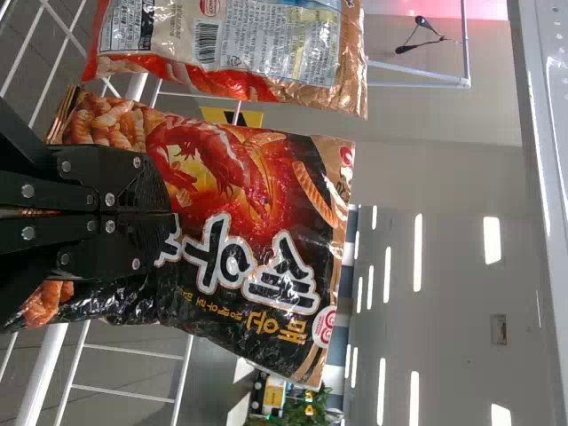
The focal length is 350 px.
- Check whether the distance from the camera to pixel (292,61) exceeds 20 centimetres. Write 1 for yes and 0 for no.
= 1
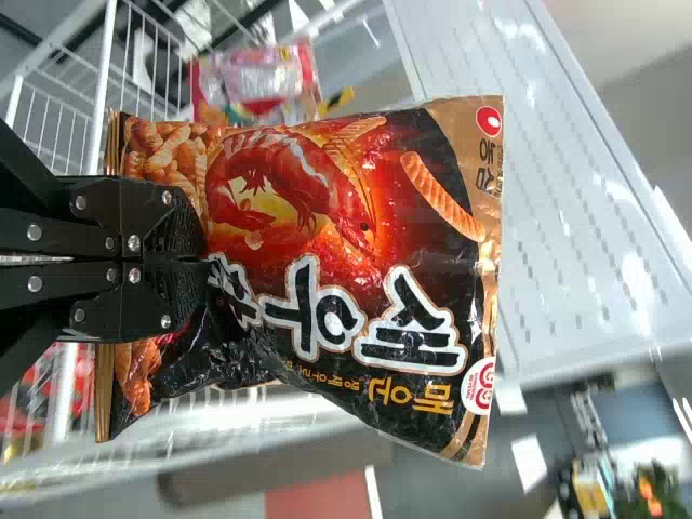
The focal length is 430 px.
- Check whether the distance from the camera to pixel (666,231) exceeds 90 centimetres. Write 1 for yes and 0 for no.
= 0
